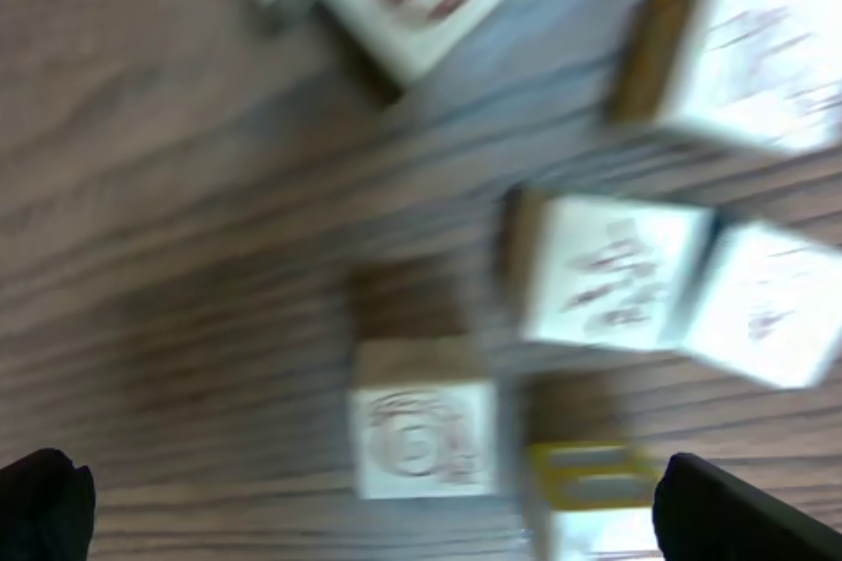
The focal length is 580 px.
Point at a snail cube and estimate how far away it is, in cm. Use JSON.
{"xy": [425, 395], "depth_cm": 12.6}
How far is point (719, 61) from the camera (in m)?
0.104
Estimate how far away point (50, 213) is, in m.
0.152
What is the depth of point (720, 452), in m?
0.158
